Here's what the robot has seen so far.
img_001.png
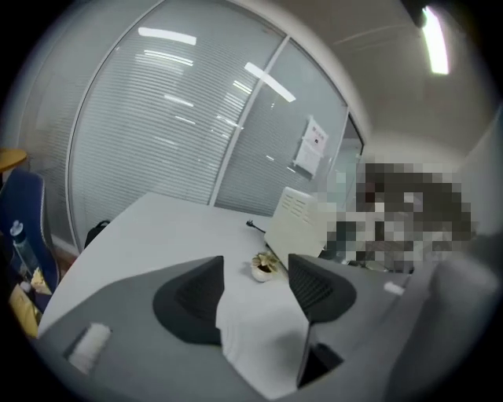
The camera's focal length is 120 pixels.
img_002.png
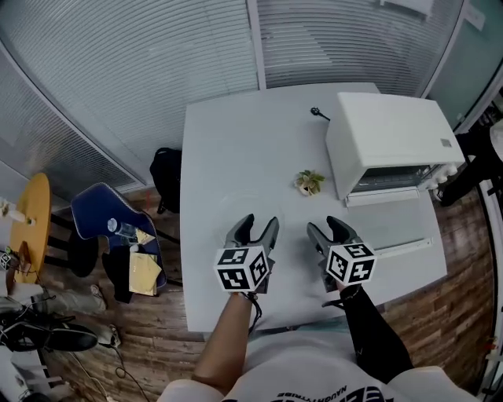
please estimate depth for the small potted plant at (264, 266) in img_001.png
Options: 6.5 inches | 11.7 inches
11.7 inches
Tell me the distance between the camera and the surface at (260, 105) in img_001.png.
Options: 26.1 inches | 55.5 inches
26.1 inches
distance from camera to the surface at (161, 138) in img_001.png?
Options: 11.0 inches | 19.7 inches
19.7 inches
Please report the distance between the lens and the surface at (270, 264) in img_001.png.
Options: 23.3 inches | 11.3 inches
11.3 inches
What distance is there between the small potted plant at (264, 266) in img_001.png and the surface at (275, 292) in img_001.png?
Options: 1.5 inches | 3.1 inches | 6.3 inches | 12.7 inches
3.1 inches
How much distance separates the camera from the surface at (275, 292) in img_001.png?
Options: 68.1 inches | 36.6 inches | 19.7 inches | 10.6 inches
10.6 inches
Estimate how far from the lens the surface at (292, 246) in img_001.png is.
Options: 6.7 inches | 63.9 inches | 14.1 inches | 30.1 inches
14.1 inches
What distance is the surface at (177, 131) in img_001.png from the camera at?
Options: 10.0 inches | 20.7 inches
20.7 inches
